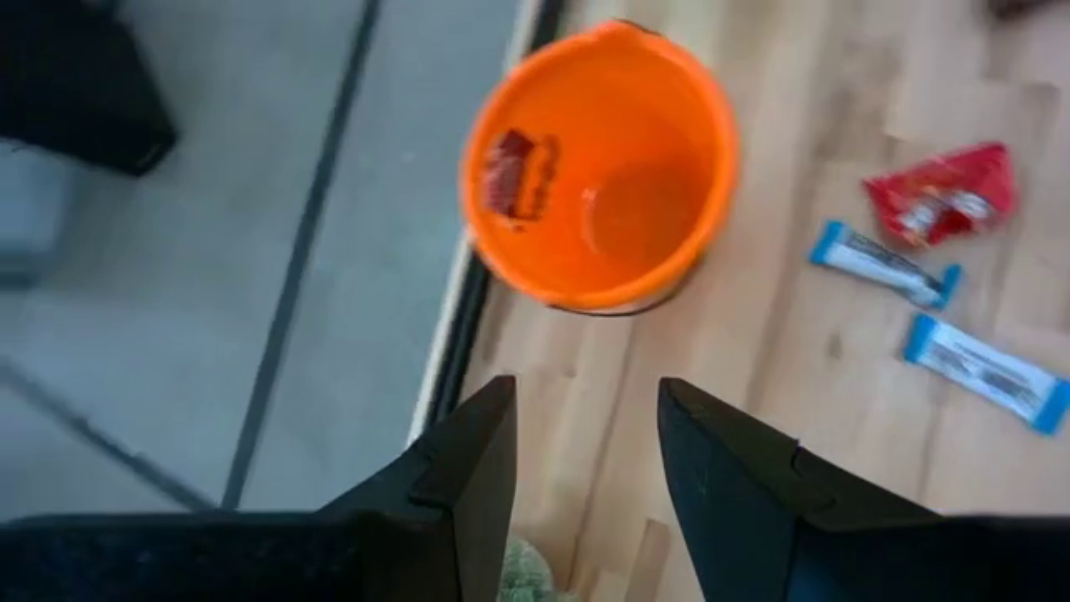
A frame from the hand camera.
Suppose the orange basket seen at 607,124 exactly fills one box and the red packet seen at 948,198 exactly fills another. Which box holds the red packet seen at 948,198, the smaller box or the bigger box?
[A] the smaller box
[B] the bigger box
A
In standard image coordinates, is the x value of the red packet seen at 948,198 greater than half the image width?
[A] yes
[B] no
A
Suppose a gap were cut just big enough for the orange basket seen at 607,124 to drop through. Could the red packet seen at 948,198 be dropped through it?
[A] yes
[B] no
A
